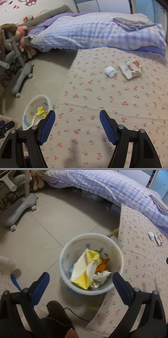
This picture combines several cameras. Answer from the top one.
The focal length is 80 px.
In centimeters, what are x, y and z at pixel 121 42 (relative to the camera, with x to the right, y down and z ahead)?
(17.7, -19.6, 30.4)

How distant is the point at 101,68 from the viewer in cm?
28.8

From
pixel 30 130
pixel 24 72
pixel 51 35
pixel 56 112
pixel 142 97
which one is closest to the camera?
pixel 30 130

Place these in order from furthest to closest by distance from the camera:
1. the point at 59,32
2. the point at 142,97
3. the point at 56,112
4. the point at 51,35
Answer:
the point at 51,35, the point at 59,32, the point at 56,112, the point at 142,97

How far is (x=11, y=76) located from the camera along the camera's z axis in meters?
1.08

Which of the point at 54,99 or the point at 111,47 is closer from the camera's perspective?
the point at 111,47

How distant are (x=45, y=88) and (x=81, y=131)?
0.69 meters

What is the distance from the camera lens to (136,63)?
249mm

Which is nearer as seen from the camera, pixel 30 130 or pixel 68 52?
pixel 30 130

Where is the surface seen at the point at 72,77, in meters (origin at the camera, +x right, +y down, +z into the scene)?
(-0.045, -0.027, 0.309)

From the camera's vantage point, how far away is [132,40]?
0.870 ft

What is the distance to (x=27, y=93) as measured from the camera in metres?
0.78

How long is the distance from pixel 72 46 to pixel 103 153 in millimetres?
675

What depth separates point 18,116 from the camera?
607mm

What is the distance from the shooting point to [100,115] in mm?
111

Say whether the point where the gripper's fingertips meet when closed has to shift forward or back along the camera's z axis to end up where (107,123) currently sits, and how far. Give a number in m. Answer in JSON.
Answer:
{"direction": "back", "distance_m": 0.042}

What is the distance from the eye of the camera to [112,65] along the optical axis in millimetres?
287

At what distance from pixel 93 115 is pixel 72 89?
0.12 meters

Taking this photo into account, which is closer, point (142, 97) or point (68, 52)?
point (142, 97)

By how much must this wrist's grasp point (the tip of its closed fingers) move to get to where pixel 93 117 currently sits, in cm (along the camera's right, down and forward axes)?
(3.6, 3.9, 6.9)

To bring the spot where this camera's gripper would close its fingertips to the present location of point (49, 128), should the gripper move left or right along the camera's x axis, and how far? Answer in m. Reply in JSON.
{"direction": "left", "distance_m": 0.033}

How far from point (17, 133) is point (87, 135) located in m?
0.16

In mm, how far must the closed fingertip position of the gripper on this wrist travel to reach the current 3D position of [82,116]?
87

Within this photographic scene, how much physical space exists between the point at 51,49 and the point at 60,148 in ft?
4.35

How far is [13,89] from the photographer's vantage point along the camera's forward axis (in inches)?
29.27

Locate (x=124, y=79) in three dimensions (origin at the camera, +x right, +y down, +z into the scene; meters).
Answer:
(0.134, -0.017, 0.241)

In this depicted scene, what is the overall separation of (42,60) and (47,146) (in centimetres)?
125.3
